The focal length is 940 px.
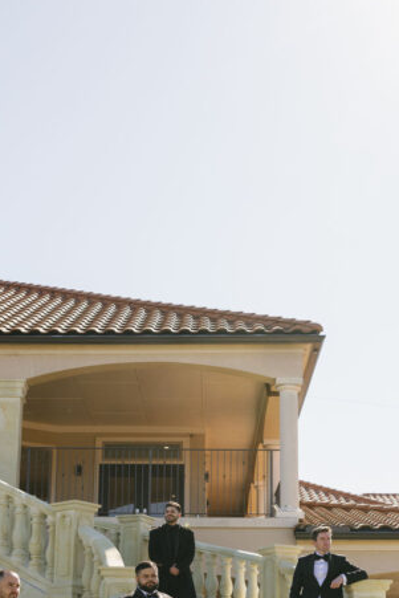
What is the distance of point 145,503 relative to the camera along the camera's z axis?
1856 centimetres

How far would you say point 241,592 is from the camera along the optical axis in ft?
36.7

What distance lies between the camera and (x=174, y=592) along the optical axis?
9.56m

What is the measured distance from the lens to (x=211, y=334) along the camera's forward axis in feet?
49.8

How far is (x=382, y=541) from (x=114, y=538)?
4934mm

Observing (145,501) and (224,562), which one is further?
(145,501)

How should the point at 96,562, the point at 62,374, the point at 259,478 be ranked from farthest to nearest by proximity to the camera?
the point at 259,478 → the point at 62,374 → the point at 96,562

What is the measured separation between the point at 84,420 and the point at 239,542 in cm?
609

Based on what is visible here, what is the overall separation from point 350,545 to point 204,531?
2541 millimetres

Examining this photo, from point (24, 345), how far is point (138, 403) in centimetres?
348

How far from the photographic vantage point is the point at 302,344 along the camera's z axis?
15167mm

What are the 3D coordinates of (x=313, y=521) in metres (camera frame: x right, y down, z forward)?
(1.87, 3.64, 14.97)

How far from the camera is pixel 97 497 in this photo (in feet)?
61.1

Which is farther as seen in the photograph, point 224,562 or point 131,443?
point 131,443

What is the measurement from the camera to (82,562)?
35.1ft

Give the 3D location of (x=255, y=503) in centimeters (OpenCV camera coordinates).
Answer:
(130, 477, 2146)

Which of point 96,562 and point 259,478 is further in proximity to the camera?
point 259,478

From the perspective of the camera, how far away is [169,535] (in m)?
9.79

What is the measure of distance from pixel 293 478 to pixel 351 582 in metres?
5.77

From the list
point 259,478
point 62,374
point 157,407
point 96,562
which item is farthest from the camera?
point 259,478

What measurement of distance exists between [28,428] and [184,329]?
5.77 meters

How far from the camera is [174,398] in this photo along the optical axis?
1777 cm

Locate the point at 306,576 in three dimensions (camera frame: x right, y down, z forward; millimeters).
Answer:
(1037, 2663, 8728)
